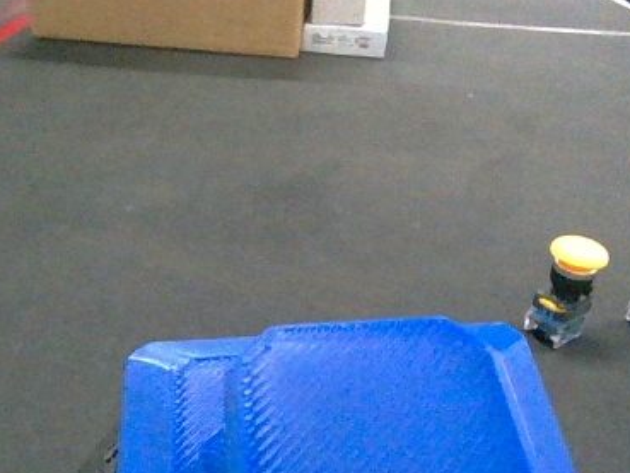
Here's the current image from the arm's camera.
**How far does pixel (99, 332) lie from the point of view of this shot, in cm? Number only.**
50.0

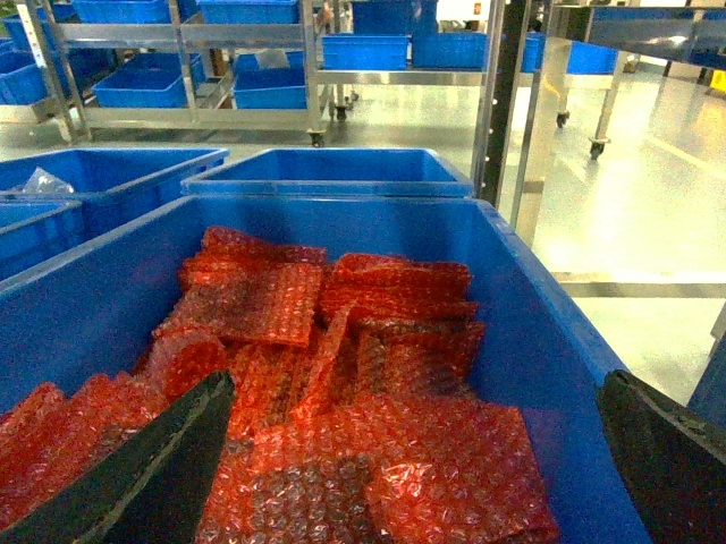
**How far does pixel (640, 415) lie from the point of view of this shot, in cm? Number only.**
8.6

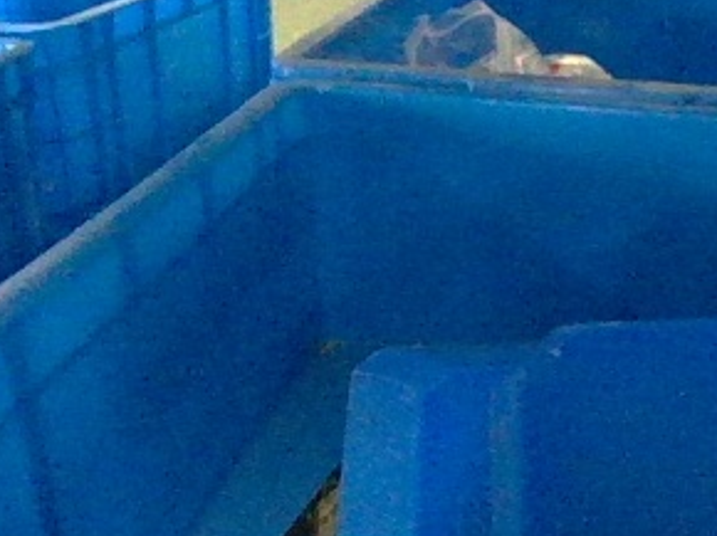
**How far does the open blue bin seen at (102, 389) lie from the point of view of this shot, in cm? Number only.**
36.2

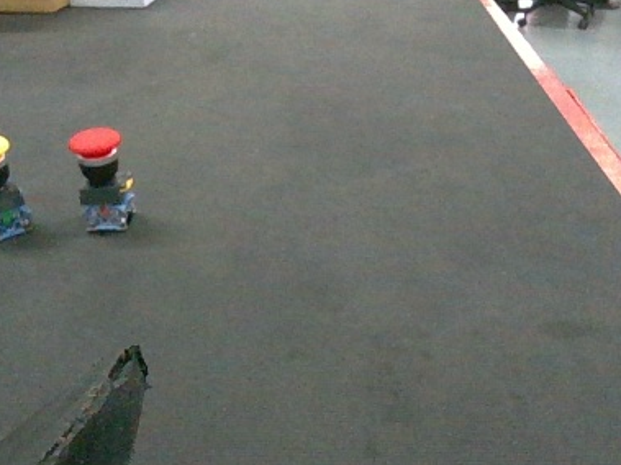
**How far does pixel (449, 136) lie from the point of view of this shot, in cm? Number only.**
70.0

